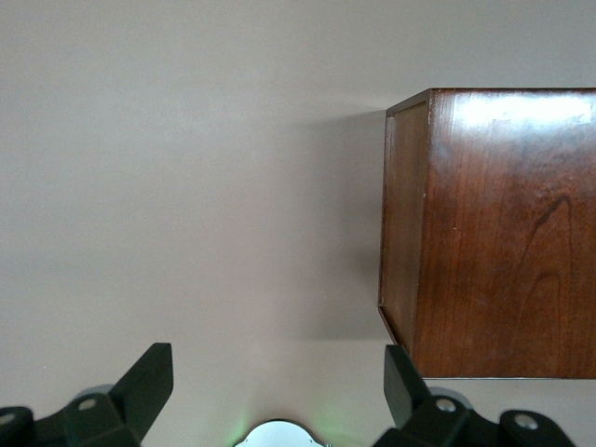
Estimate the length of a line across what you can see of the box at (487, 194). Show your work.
Real size ≈ 33.8 cm
Opposite edges: (487, 88), (487, 376)
Size in pixels = 376 − 88 = 288 px
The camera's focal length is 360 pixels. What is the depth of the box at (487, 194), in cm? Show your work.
Depth = focal length × real size / size in pixels = 360 × 33.8 / 288 = 42.2 cm
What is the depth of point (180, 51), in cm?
56.5
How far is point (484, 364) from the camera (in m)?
0.440
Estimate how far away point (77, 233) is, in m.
0.627
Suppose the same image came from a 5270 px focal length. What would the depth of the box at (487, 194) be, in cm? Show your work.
Depth = focal length × real size / size in pixels = 5270 × 33.8 / 288 = 618.5 cm
